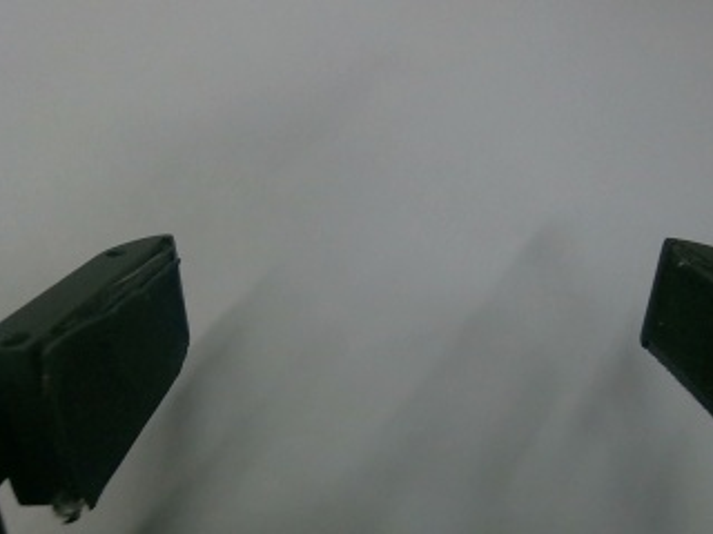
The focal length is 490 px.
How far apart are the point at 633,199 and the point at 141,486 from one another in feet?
0.457

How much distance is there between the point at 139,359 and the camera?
77mm

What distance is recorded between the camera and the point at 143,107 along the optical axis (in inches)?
5.45

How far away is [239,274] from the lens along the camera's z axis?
119 mm

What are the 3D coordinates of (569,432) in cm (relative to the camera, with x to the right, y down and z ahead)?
(4.7, 3.7, 10.5)

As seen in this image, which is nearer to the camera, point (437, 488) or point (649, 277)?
point (437, 488)

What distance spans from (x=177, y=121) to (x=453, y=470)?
11.5 centimetres

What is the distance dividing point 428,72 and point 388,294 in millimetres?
74

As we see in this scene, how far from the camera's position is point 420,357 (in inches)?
4.38

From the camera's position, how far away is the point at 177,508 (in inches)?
3.87

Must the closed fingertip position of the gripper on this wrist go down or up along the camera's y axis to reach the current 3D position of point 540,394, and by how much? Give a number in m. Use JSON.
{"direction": "down", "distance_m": 0.027}

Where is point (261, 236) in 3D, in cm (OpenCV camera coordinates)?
(-2.3, -0.8, 12.3)

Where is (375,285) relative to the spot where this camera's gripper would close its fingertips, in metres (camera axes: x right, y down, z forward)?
(-0.011, 0.003, 0.007)

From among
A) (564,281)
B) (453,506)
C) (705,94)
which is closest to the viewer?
(453,506)

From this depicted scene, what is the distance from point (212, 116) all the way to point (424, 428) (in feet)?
0.330

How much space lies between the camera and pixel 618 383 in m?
0.109

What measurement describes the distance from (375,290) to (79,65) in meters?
0.110

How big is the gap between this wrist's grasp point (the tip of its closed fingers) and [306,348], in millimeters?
32

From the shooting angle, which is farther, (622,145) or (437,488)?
(622,145)

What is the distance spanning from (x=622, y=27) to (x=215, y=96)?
0.133 meters

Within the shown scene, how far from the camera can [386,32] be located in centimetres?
15.3

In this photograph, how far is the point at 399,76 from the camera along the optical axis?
0.145 m

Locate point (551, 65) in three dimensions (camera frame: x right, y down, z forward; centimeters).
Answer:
(6.1, -6.3, 14.8)

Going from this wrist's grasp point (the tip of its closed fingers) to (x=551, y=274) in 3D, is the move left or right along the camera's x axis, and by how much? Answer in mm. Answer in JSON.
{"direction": "right", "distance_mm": 33}

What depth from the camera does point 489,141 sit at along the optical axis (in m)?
0.136

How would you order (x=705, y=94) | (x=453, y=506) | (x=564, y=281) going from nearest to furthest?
(x=453, y=506)
(x=564, y=281)
(x=705, y=94)

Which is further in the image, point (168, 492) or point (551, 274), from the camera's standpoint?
point (551, 274)
